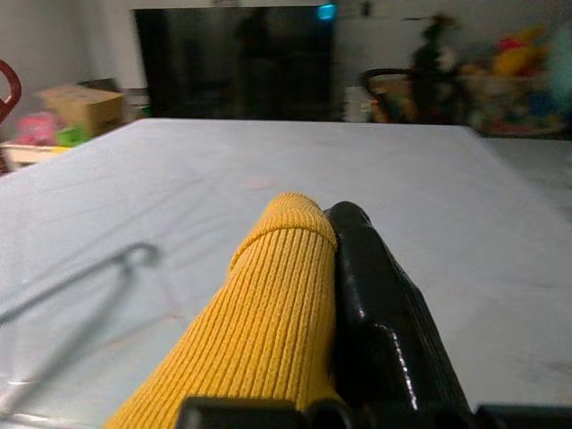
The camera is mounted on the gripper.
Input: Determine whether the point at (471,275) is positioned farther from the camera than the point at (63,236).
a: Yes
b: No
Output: b: No
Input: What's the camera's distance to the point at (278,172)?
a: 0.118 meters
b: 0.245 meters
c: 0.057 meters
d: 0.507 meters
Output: d: 0.507 meters
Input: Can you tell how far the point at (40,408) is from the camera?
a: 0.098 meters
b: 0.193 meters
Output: b: 0.193 meters
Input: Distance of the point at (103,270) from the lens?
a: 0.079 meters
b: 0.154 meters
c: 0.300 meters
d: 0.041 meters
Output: c: 0.300 meters
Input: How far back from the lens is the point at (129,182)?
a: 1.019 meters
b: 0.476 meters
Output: b: 0.476 meters
